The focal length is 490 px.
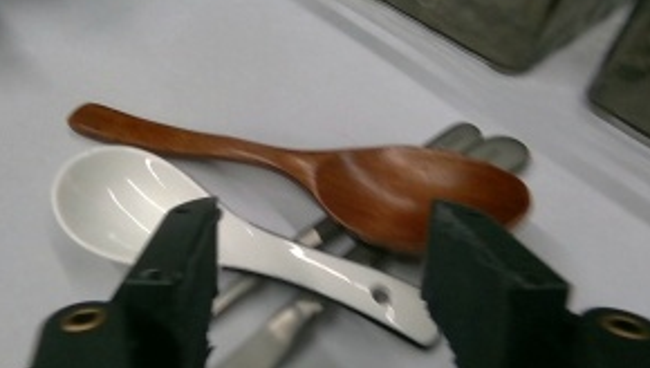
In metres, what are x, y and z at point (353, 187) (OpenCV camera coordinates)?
(0.009, 0.001, 0.160)

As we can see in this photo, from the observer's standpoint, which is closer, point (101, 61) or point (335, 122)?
point (335, 122)

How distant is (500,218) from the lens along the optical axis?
0.14 meters

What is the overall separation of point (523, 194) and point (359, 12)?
0.474ft

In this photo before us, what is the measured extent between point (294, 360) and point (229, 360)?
0.02 metres

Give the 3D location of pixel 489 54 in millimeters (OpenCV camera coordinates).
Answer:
(70, -55, 219)

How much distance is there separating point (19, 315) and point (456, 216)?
0.483 ft

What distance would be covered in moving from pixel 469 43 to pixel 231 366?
17.0 cm

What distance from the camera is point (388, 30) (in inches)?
9.54

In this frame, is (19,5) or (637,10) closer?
(637,10)

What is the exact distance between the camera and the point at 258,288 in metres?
0.16

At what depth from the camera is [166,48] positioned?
24.2 cm

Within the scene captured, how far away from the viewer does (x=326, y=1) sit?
26.1 cm

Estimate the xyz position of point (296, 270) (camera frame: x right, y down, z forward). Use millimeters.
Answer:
(-9, 27, 149)

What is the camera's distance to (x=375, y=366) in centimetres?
14.3

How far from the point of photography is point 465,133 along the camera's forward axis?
0.20 metres

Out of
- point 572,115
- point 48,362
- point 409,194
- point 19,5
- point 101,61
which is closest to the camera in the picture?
point 48,362

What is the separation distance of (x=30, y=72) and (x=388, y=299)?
0.21m

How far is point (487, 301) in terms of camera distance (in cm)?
7.5

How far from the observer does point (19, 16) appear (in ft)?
0.88

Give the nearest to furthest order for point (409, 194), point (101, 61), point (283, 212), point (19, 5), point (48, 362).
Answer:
point (48, 362) → point (409, 194) → point (283, 212) → point (101, 61) → point (19, 5)

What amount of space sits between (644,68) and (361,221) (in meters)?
0.11

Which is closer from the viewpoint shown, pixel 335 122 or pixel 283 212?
pixel 283 212
